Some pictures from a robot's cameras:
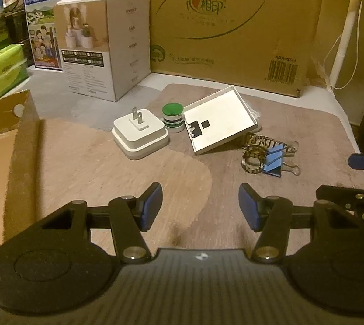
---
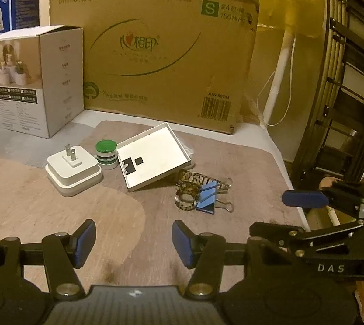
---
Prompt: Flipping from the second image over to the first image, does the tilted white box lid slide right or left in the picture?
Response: right

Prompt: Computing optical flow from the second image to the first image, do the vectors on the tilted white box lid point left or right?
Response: right

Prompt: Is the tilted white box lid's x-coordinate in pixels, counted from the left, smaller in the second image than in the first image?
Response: yes

